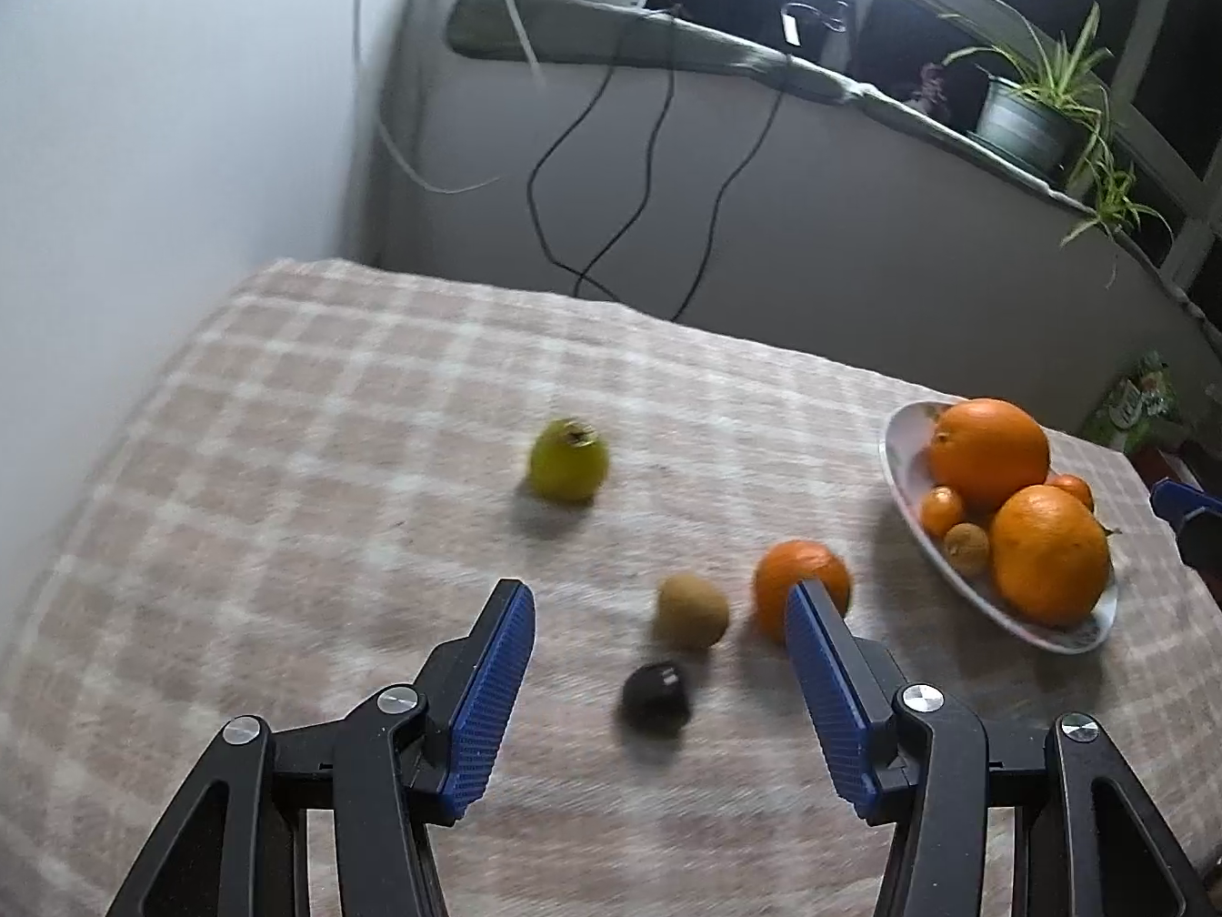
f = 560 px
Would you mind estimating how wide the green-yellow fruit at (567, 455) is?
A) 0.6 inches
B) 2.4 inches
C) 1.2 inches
C)

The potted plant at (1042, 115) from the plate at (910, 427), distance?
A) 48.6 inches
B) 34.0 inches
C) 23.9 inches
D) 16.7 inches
C)

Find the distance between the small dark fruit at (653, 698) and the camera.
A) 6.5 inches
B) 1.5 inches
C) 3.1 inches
A)

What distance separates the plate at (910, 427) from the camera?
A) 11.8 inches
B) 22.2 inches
A)

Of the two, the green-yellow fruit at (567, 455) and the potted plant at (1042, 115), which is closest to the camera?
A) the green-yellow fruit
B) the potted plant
A)

